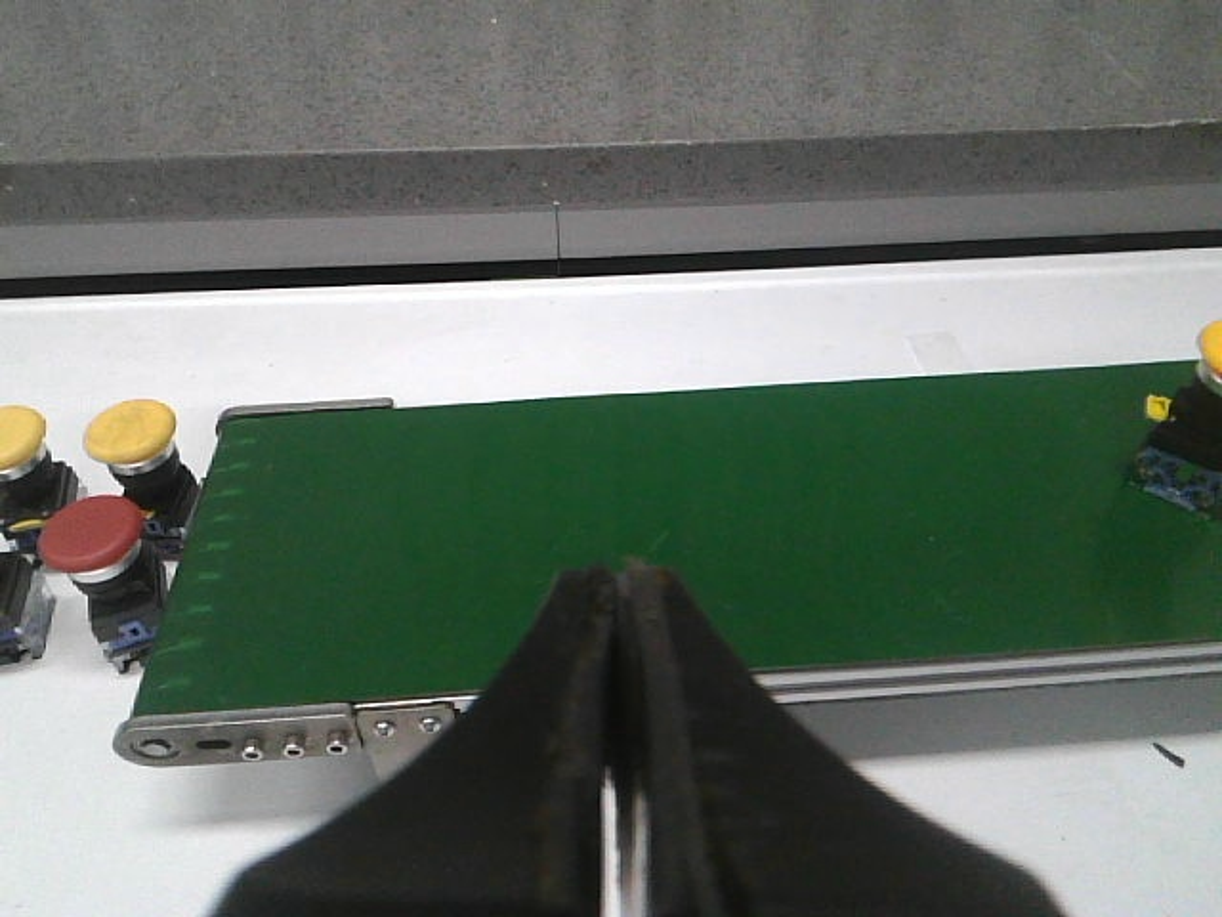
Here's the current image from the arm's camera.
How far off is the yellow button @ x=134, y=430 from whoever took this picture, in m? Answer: 0.412 metres
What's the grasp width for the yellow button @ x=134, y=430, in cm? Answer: 3.6 centimetres
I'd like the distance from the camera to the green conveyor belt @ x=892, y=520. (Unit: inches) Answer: 15.0 inches
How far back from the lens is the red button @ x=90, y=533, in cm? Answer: 36.9 centimetres
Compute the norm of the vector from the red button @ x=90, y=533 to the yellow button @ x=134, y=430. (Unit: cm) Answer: 5.9 centimetres
